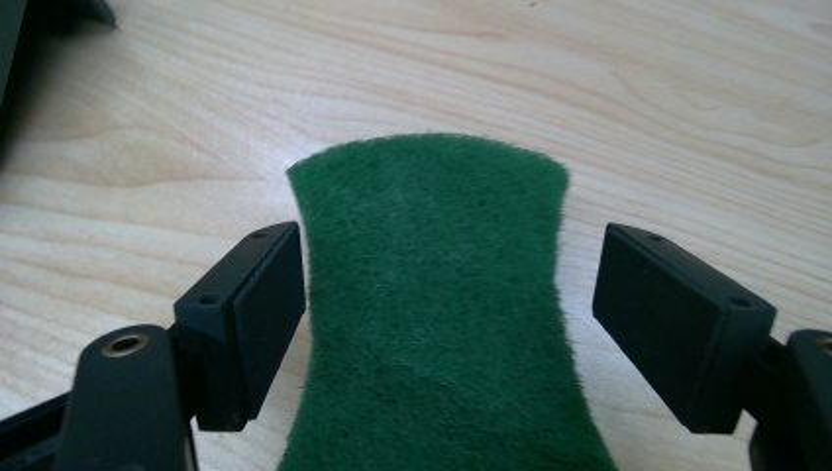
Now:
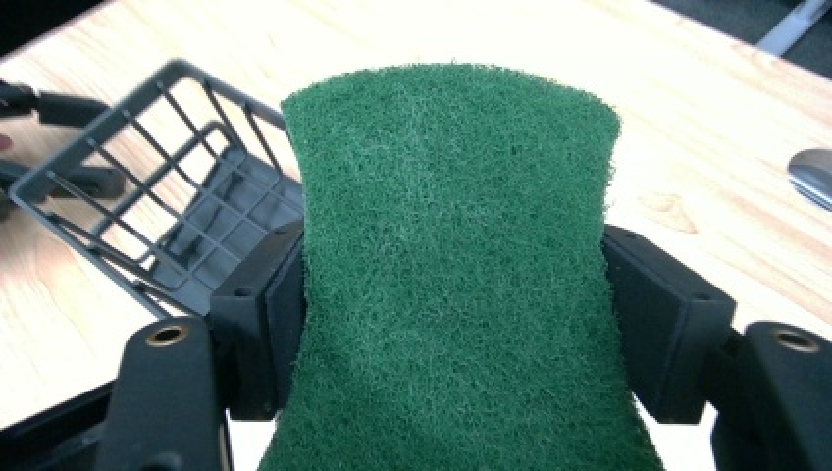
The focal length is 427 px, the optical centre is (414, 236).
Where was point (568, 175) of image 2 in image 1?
moved
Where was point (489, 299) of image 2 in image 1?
moved
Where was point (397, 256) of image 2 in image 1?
moved
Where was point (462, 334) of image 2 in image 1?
moved
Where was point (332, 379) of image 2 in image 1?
moved
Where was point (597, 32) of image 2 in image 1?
out of view
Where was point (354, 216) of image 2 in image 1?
moved
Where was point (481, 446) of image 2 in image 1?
moved
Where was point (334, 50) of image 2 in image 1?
out of view
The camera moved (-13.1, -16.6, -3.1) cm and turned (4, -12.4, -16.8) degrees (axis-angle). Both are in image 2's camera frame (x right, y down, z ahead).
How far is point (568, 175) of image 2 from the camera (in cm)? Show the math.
In image 1: it moved, so can't triangulate
Estimated depth ~ 8.4 cm
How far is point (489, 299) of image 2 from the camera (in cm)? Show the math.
In image 1: it moved, so can't triangulate
Estimated depth ~ 7.9 cm
